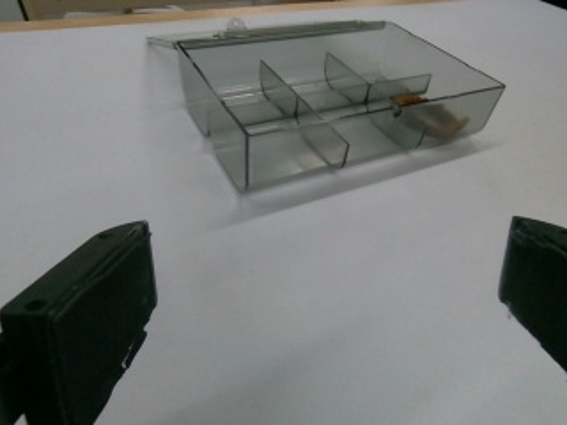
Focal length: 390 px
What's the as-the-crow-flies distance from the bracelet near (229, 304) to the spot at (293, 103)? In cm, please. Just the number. Not in the image
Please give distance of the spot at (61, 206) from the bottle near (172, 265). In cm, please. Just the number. Not in frame
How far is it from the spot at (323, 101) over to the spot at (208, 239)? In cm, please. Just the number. 15.4
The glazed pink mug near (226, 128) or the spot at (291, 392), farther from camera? Can't see any glazed pink mug
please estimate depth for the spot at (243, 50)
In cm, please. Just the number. 28.1
